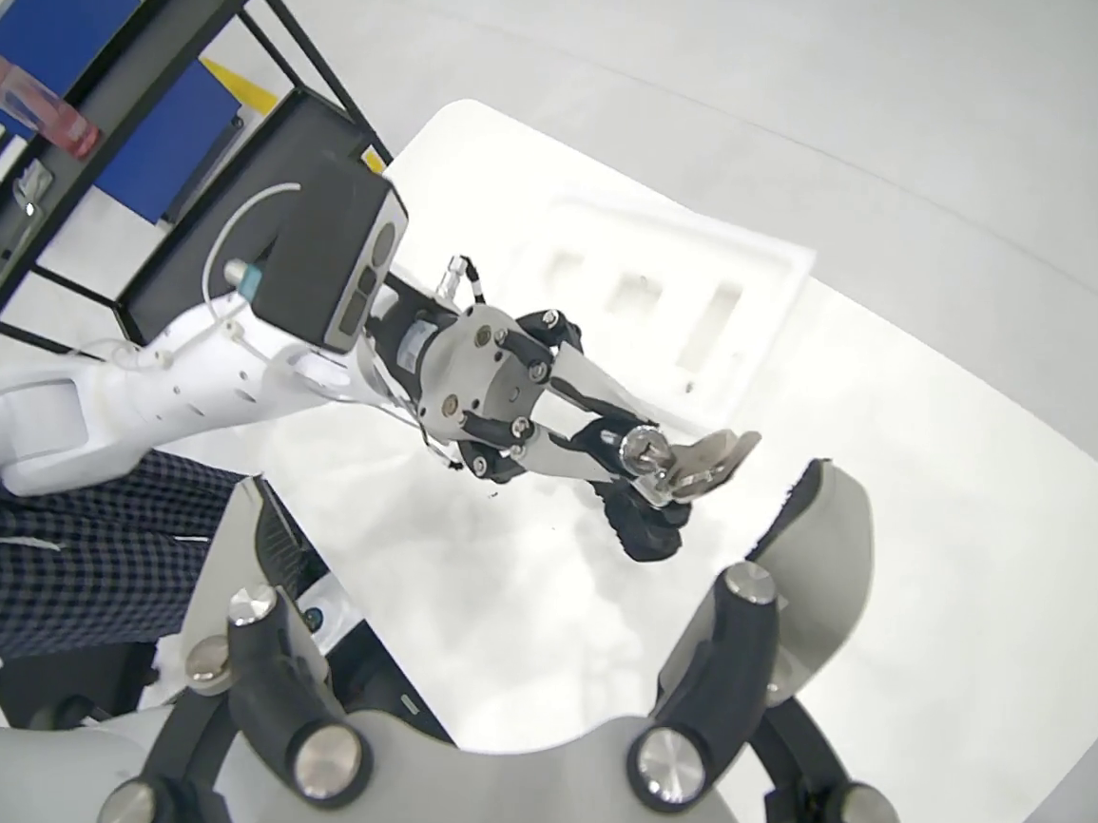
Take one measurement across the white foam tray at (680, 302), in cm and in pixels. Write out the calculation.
Real span ≈ 29.5 cm
Edges: (531, 230), (768, 351)
Apparent span = sqrt((768 - 531)^2 + (351 - 230)^2) = 266 px
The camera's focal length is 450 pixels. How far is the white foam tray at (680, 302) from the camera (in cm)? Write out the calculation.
Distance = focal length * real span / apparent span = 450 * 29.5 / 266 = 49.9 cm
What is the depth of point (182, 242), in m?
1.114
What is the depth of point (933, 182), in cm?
104.4
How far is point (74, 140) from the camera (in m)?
0.684
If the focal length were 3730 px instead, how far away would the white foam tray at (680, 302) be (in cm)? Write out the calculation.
Distance = focal length * real span / apparent span = 3730 * 29.5 / 266 = 413.7 cm
